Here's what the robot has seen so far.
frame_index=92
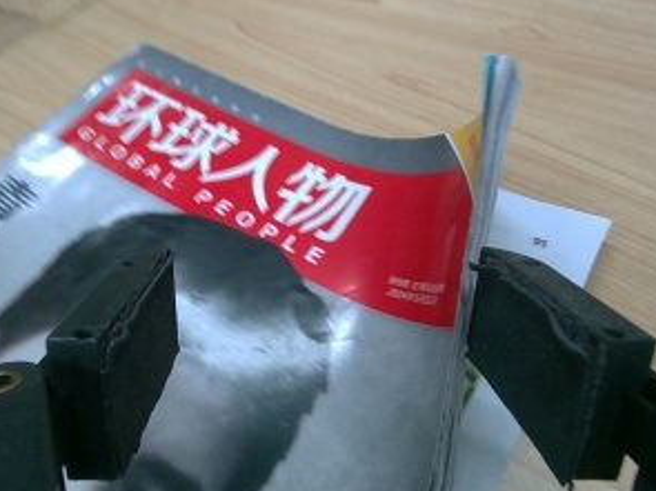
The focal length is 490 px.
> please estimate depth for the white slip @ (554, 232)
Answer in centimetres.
about 16.7 centimetres
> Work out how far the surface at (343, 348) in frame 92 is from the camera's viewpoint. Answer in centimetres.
about 14.6 centimetres
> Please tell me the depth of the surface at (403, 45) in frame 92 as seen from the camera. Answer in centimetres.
about 23.1 centimetres
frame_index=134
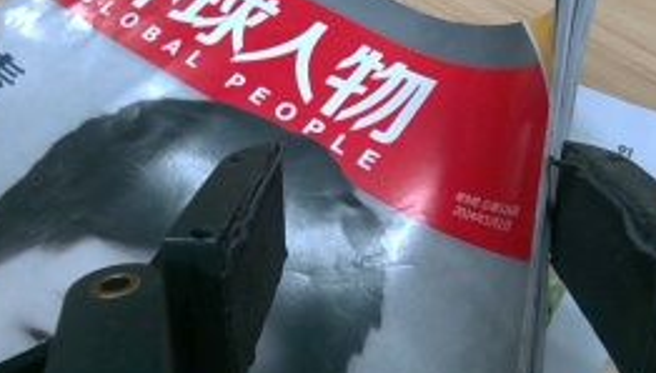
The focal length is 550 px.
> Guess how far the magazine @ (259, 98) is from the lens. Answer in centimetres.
about 16.8 centimetres
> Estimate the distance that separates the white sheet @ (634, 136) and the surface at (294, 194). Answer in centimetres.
about 10.0 centimetres
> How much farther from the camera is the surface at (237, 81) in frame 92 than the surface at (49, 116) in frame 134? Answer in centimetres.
5.4 centimetres
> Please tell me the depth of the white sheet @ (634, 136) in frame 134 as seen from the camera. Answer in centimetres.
about 15.1 centimetres
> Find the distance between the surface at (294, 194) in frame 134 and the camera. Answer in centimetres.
about 15.3 centimetres
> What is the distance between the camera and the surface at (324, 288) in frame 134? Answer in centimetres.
about 14.0 centimetres
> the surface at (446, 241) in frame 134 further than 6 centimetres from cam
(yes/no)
yes
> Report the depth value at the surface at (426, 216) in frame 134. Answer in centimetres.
about 14.8 centimetres
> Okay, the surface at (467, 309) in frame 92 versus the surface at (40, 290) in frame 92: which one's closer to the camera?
the surface at (467, 309) in frame 92
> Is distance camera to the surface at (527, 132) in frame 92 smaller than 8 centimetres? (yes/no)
no
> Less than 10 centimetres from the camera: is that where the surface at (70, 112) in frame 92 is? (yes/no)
no
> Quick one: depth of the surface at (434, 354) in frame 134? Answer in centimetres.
about 13.3 centimetres
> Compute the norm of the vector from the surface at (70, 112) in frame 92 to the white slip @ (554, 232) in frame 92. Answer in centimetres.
about 20.3 centimetres
